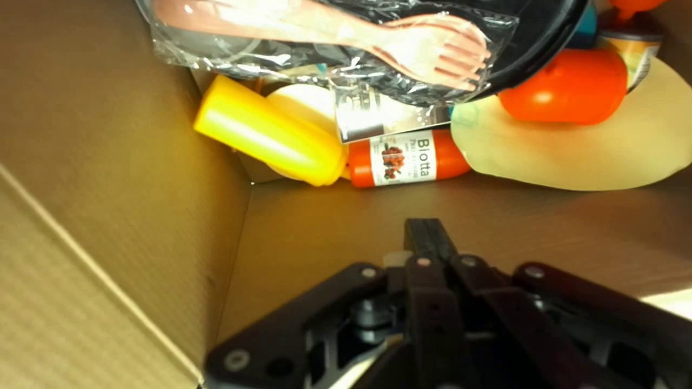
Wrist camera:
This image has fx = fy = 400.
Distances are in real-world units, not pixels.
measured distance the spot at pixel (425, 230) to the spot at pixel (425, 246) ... 1.4 cm.
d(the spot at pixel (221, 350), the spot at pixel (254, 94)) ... 17.2 cm.
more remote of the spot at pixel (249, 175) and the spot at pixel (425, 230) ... The spot at pixel (249, 175).
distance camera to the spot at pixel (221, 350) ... 8.9 cm.
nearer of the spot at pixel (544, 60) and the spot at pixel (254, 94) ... The spot at pixel (544, 60).
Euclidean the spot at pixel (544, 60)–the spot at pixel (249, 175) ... 20.4 cm.
